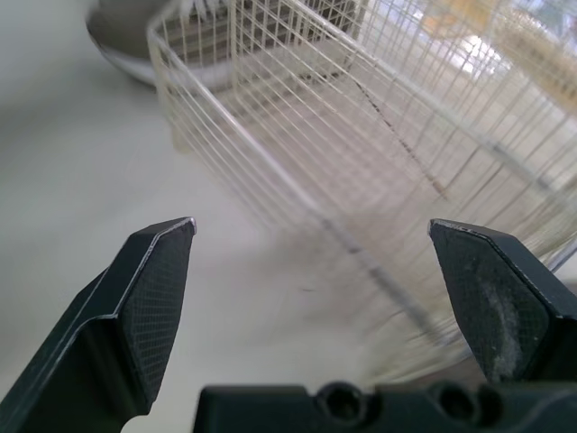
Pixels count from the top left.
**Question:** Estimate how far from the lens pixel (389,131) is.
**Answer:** Approximately 317 mm.

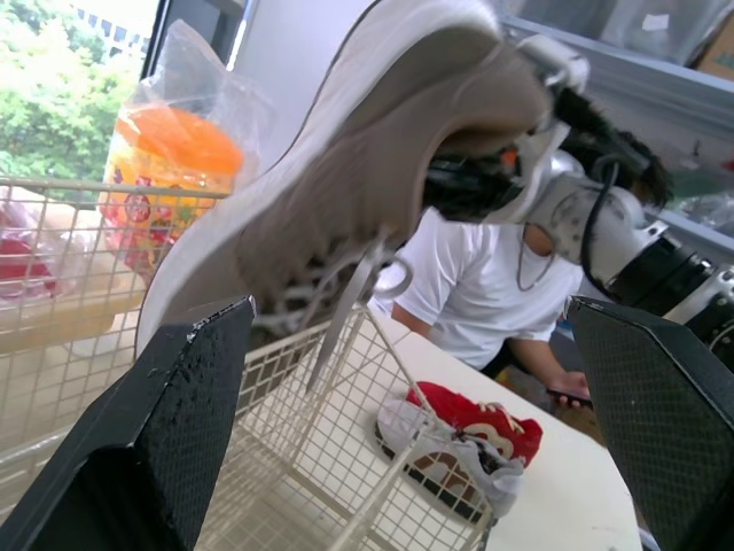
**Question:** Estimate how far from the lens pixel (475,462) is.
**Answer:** Approximately 388 mm.

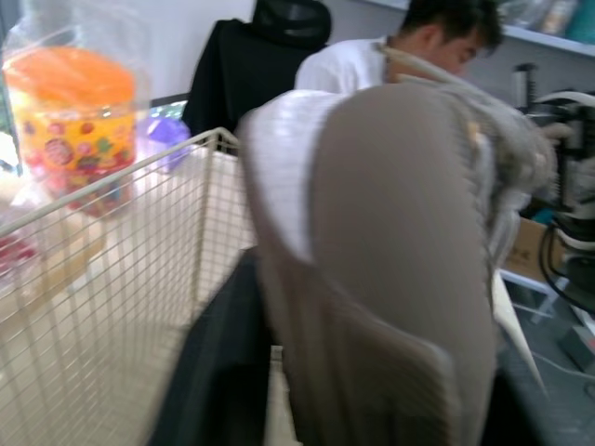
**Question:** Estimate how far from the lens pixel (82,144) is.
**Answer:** Approximately 382 mm.

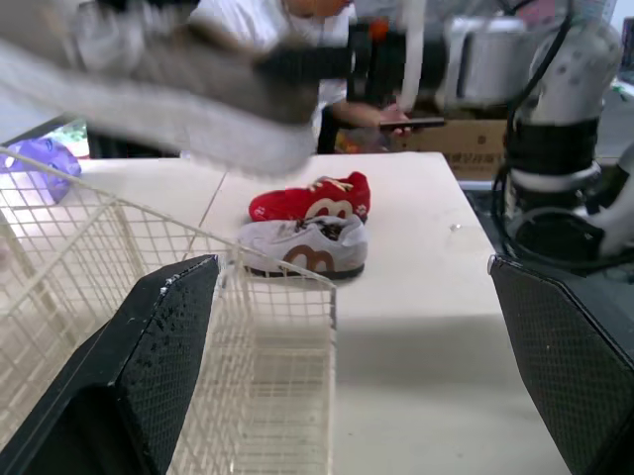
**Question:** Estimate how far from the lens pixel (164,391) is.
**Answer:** Approximately 67 mm.

